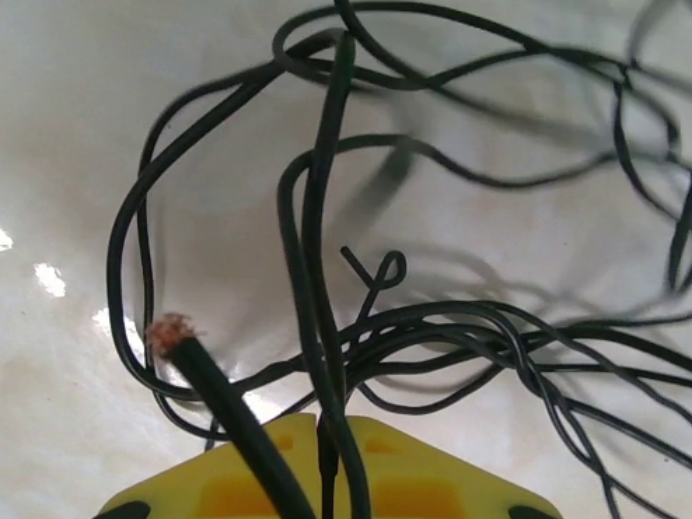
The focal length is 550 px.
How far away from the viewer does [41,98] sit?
10.0cm

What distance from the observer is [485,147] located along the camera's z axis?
0.11 meters

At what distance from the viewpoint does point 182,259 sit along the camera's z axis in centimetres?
11.2

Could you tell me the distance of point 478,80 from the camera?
0.11 metres

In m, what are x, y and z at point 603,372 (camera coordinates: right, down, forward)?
(0.061, 0.027, 0.133)

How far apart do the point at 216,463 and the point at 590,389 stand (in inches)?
3.78

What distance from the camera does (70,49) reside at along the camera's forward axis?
3.88 inches

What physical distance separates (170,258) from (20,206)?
3.1cm

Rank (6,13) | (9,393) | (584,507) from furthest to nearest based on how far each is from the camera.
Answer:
(584,507) → (9,393) → (6,13)

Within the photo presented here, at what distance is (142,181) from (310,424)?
57mm

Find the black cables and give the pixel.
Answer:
[231, 416]

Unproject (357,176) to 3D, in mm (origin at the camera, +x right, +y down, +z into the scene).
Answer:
(2, -17, 112)

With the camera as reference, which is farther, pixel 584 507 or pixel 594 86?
pixel 584 507

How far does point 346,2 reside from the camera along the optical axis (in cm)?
10.2

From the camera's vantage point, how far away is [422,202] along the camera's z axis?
4.54 inches

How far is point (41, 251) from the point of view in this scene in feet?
0.35

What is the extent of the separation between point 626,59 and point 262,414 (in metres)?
0.11

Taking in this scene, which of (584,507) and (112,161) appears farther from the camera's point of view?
(584,507)
